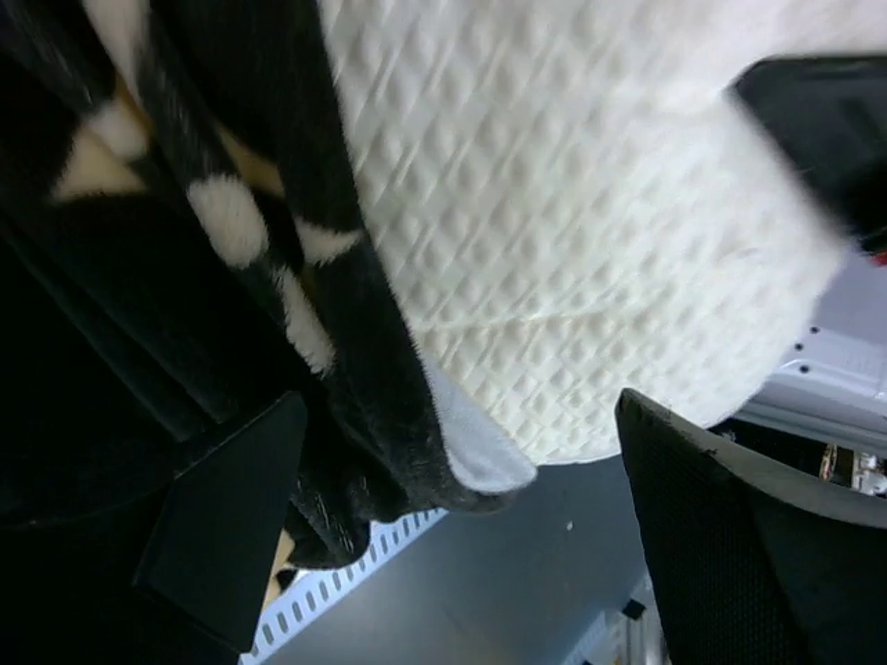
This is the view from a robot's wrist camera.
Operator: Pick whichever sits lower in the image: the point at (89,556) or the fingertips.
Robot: In the image, the point at (89,556) appears lower than the fingertips.
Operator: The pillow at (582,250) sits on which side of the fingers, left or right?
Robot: From what I can see, right.
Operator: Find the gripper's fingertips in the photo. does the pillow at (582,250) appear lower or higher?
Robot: In the photo, the pillow at (582,250) appears higher than the gripper's fingertips.
